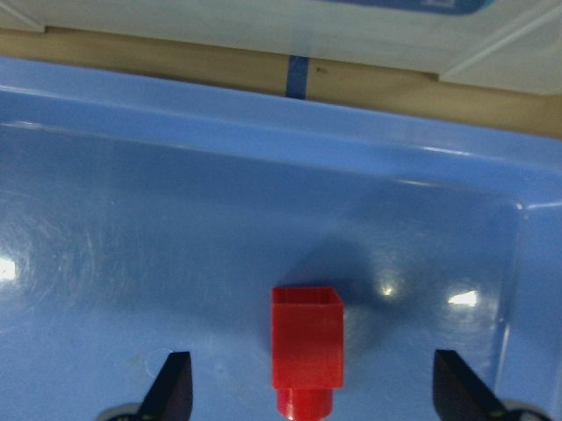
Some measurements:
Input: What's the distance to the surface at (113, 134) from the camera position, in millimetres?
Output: 197 millimetres
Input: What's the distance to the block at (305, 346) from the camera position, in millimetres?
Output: 172 millimetres
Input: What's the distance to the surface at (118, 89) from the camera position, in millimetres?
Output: 171 millimetres
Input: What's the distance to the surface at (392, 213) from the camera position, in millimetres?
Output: 205 millimetres
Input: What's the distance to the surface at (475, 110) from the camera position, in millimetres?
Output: 205 millimetres
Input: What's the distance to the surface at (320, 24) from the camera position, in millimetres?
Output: 155 millimetres
